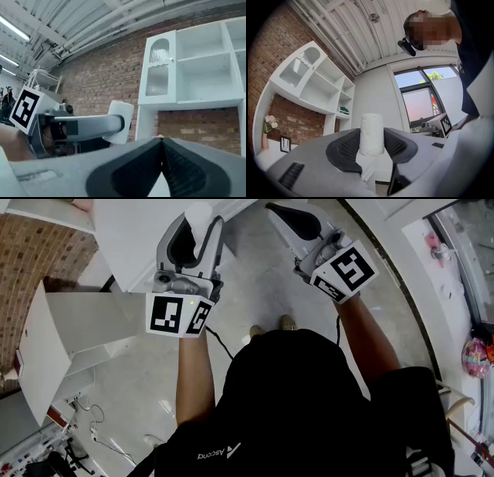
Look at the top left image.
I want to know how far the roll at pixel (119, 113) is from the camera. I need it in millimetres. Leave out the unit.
192
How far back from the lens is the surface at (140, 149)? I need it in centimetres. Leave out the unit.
9.2
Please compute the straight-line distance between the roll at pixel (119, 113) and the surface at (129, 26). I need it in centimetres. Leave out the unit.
189.1
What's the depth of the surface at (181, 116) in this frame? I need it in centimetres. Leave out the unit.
97.9
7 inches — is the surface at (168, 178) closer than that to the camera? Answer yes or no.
yes
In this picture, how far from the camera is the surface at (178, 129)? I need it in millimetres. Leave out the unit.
973
